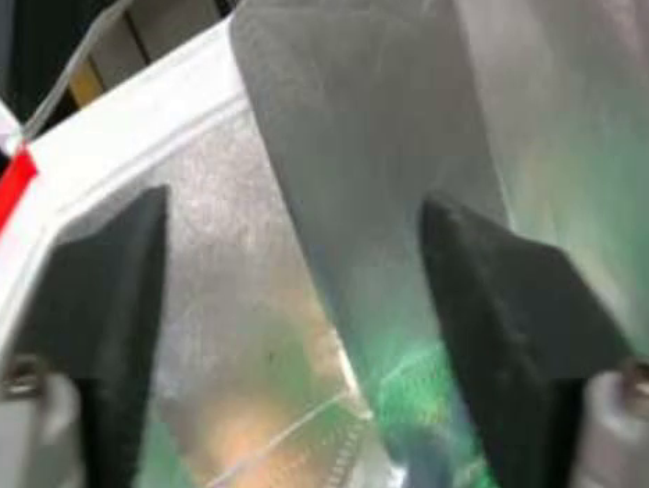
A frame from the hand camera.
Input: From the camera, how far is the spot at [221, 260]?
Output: Depth: 29.7 centimeters.
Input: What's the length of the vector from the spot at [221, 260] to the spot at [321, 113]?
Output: It's about 6.5 centimeters.
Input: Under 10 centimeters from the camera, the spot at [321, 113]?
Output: no
